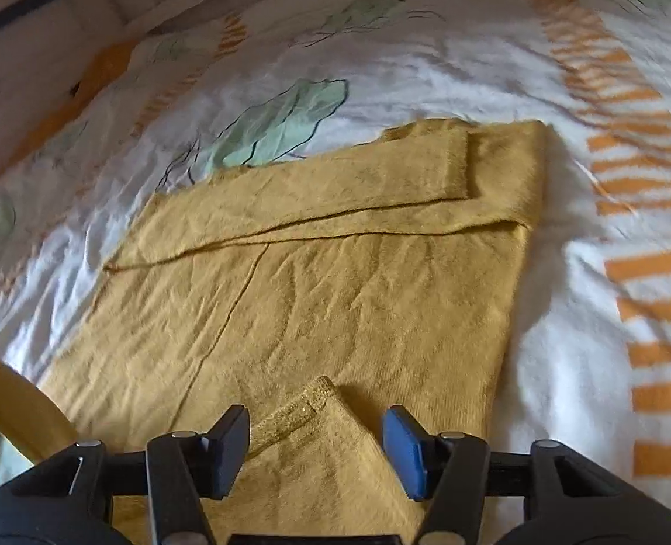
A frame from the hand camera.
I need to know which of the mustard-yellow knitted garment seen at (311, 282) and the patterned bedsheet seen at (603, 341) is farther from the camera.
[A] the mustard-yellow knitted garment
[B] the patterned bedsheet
A
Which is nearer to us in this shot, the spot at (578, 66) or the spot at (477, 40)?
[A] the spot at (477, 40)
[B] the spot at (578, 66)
B
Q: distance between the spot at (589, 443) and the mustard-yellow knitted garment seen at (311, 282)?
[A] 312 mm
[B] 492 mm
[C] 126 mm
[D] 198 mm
D
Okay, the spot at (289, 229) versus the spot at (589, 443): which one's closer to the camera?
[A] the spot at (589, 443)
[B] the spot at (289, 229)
A
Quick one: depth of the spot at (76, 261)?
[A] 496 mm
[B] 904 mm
A
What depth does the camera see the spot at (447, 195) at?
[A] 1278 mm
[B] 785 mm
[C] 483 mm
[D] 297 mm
D
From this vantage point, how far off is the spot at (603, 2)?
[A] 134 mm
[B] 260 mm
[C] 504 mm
C
